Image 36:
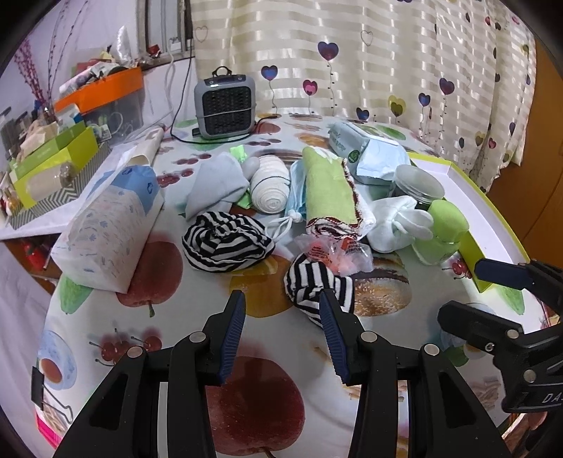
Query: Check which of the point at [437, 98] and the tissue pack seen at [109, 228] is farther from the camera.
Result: point at [437, 98]
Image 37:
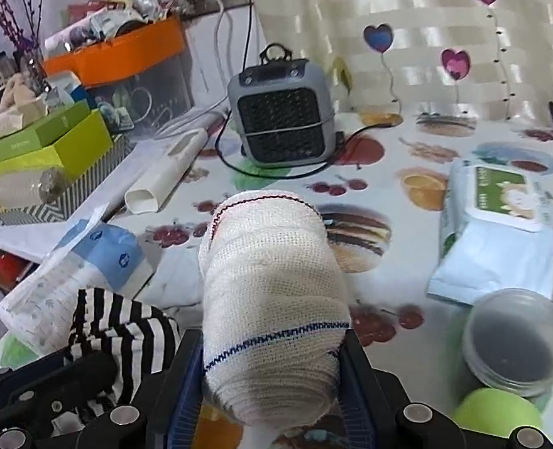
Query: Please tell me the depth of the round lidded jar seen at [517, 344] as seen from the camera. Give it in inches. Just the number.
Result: 7.1
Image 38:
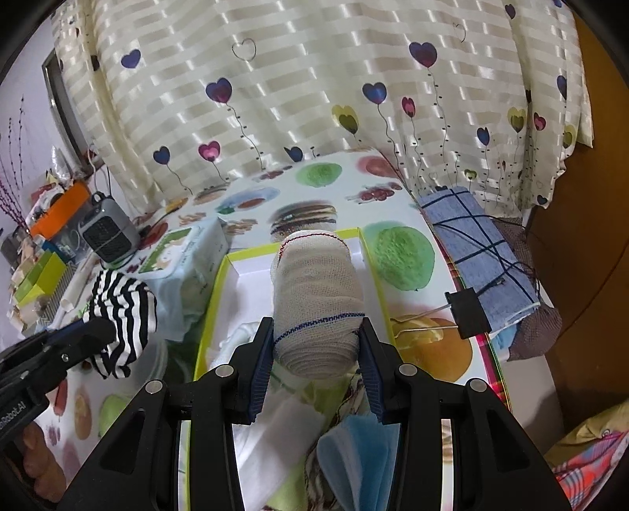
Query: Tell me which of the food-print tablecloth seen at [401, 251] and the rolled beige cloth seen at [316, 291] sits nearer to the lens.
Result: rolled beige cloth
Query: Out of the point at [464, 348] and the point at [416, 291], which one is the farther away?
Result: point at [416, 291]
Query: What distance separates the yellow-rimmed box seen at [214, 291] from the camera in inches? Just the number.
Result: 9.0
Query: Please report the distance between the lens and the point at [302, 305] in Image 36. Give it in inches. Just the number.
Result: 6.0
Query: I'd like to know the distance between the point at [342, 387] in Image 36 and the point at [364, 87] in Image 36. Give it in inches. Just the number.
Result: 28.1
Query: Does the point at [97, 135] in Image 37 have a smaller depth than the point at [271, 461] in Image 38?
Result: no
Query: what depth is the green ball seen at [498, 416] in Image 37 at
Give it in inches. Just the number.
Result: 5.8
